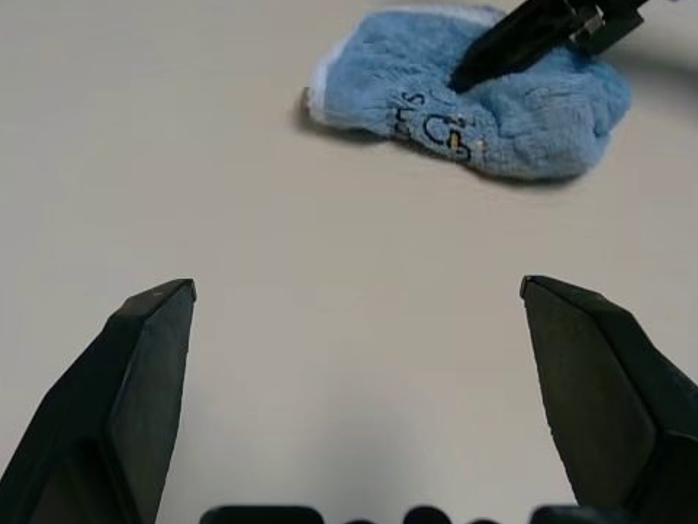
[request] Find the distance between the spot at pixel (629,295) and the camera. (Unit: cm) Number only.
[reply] 27.5
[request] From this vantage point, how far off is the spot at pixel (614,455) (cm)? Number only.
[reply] 8.7
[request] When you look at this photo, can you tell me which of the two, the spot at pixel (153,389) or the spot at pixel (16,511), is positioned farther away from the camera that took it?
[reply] spot at pixel (153,389)
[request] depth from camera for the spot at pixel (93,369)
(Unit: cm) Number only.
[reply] 8.2
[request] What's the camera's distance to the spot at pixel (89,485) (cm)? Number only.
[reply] 7.4
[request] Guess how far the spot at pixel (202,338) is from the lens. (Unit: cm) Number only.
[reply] 21.9
